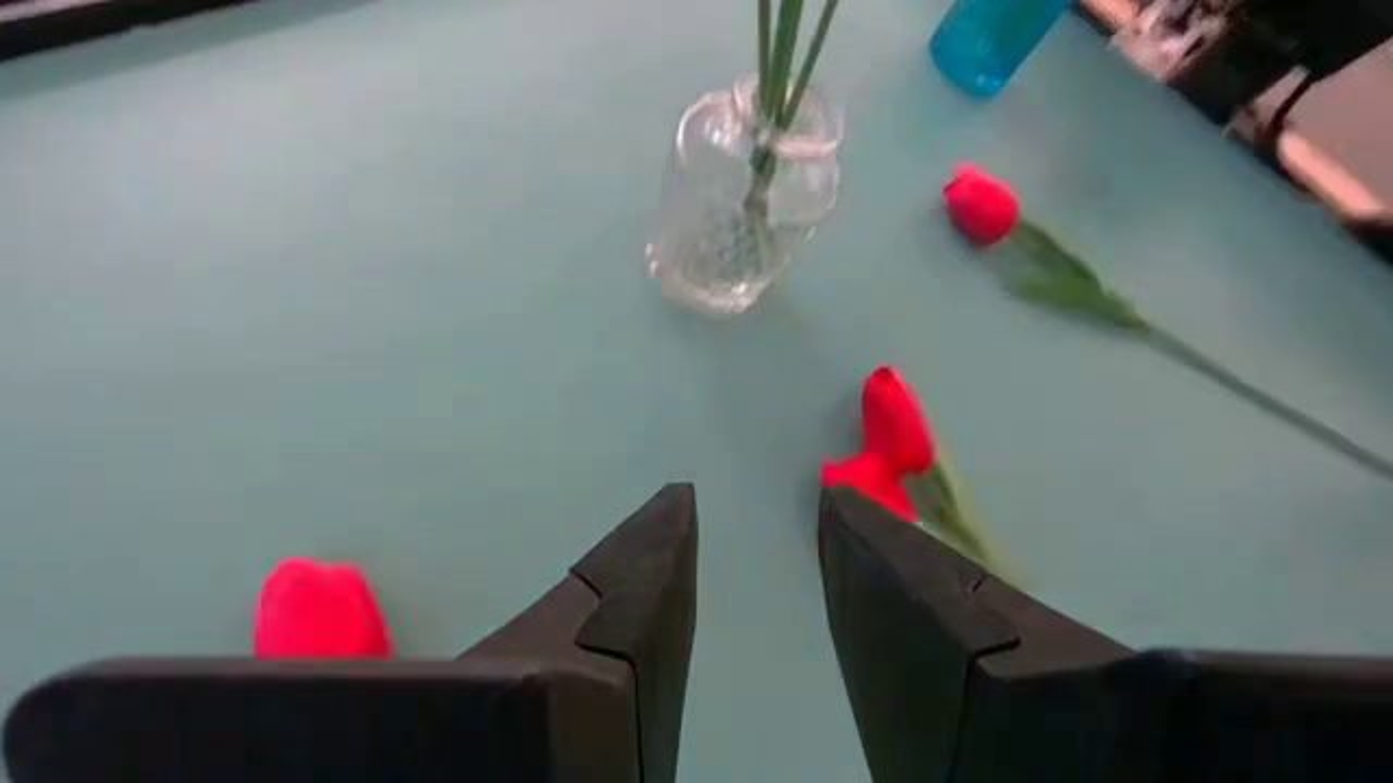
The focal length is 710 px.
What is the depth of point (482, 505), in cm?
25.9
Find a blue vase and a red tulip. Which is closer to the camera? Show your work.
Blue vase: pixel (965, 55), depth ~ 47.5 cm
Red tulip: pixel (980, 199), depth ~ 39.5 cm
Depths: 39.5 < 47.5
Answer: red tulip
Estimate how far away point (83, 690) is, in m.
0.035
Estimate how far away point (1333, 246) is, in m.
0.535
